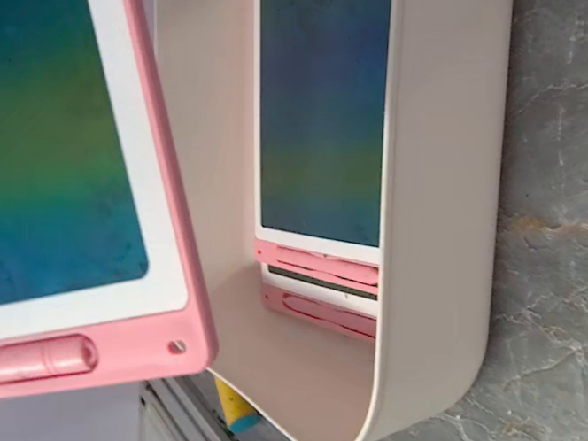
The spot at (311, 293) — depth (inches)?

The spot at (311, 293) sits about 15.1 in away.

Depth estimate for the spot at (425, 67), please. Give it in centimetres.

21.7 cm, roughly.

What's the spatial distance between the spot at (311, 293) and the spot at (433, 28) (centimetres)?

They're about 20.2 cm apart.

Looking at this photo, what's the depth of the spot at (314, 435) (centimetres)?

About 27.1 cm.

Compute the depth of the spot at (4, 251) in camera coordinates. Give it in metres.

Around 0.171 m.

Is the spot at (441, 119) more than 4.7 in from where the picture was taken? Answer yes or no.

yes

